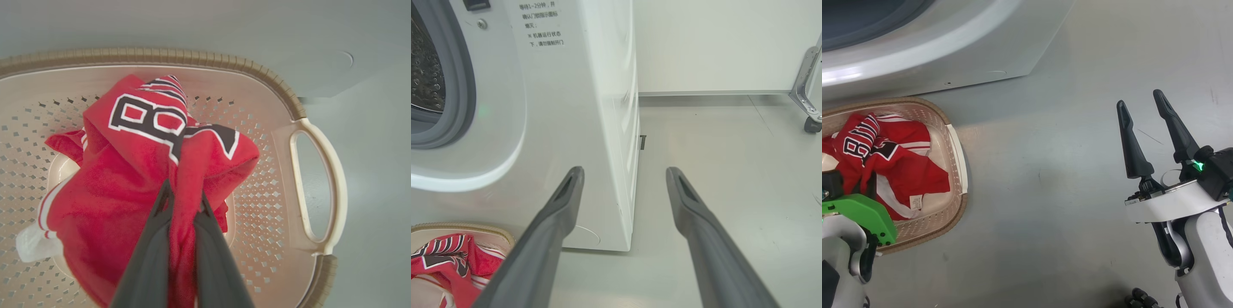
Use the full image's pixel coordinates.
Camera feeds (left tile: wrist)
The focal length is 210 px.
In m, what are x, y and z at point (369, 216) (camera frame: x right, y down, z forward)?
(0.276, 0.106, 0.383)

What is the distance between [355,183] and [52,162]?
46.0 cm

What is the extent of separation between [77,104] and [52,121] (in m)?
0.04

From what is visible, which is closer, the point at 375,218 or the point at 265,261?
the point at 265,261

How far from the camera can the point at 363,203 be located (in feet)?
1.25

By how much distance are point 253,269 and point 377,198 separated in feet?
1.05

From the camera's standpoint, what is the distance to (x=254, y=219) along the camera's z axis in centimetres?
22.8

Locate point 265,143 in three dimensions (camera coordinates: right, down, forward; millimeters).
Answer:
(57, -10, 210)

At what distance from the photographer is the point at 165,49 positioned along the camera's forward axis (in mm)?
172

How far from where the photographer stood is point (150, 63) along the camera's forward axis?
0.18 metres

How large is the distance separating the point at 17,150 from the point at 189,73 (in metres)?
0.19

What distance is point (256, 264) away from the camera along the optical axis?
0.658 ft

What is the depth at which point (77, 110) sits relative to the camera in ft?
0.65

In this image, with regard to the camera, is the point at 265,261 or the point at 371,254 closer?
the point at 265,261

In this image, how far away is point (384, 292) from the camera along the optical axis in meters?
0.38

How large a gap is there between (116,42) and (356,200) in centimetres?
42.5

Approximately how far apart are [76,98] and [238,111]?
161 millimetres

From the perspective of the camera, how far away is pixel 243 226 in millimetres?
241

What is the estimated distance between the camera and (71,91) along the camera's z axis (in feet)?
0.60

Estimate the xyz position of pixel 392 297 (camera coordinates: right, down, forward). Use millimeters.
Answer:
(322, 248, 384)
